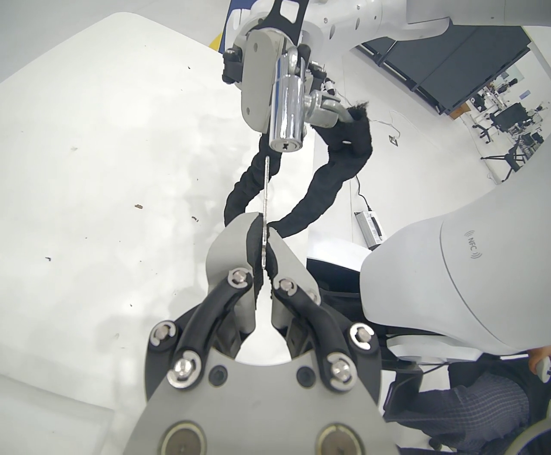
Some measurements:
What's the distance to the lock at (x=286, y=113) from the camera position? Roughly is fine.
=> Roughly 0.11 metres.
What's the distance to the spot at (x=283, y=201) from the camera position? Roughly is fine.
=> Roughly 0.42 metres.
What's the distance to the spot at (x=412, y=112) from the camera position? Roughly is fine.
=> Roughly 2.94 metres.
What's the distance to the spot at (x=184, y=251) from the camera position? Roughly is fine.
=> Roughly 0.30 metres.
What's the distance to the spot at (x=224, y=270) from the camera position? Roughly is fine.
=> Roughly 0.10 metres.
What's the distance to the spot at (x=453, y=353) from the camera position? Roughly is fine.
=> Roughly 0.30 metres.
